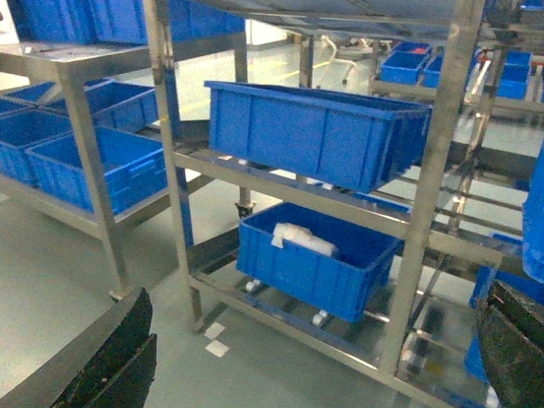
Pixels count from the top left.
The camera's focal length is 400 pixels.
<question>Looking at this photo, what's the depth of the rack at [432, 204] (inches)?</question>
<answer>27.2 inches</answer>
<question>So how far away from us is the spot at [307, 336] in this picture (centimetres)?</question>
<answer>102.2 centimetres</answer>
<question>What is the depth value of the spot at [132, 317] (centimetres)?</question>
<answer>8.5 centimetres</answer>
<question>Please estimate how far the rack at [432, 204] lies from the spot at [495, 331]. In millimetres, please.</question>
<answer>641 millimetres</answer>
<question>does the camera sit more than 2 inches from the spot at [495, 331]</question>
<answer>yep</answer>
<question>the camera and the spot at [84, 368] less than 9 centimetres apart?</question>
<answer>yep</answer>
